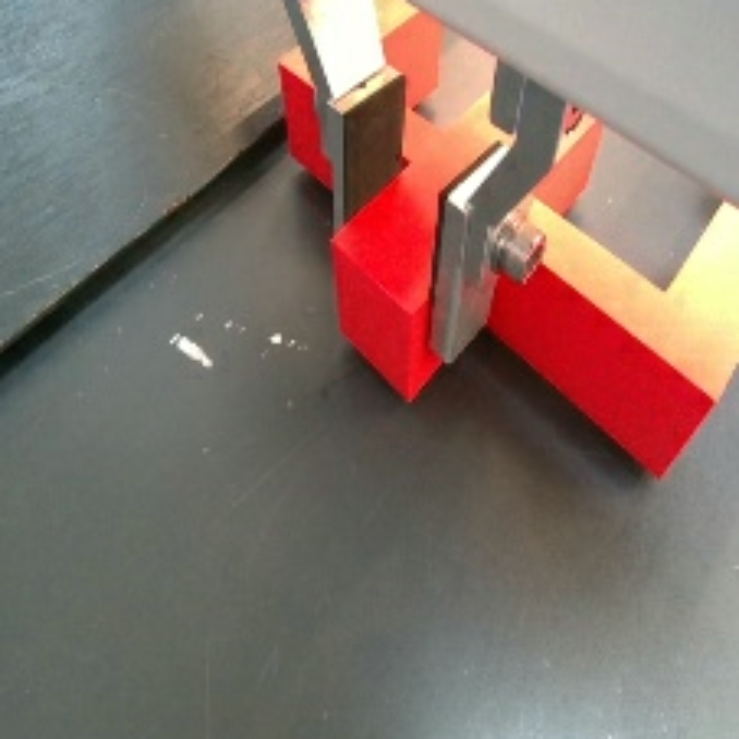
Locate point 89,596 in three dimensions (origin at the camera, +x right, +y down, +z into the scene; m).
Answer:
(-0.072, 0.044, 0.131)

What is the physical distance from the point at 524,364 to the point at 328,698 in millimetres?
94

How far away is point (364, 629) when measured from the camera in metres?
0.126

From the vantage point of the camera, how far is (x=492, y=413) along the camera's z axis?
0.507 feet

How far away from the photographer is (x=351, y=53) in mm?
135

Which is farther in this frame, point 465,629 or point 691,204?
point 691,204

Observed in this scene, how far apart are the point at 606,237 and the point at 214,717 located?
17.3 cm

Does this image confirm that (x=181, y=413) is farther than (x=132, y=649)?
Yes

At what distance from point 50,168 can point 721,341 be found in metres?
0.202

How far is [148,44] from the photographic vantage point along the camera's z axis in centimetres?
18.3

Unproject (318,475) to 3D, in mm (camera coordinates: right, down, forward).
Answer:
(-14, 23, 146)

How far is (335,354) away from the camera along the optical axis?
166 mm

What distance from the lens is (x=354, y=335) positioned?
0.514 ft

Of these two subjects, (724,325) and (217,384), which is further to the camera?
(217,384)

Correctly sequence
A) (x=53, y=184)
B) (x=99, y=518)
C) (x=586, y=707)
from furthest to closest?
(x=53, y=184)
(x=99, y=518)
(x=586, y=707)

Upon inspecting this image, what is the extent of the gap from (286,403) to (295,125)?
0.285 feet

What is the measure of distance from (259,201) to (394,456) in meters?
0.098

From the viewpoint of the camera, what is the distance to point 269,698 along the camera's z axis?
120 mm

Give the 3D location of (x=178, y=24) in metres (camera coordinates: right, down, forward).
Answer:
(-0.070, -0.095, 0.189)

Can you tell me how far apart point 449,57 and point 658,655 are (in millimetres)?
207

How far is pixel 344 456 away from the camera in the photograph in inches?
5.86

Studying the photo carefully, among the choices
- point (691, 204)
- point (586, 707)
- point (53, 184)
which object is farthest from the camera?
point (691, 204)

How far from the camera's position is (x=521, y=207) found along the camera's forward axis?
4.67 inches
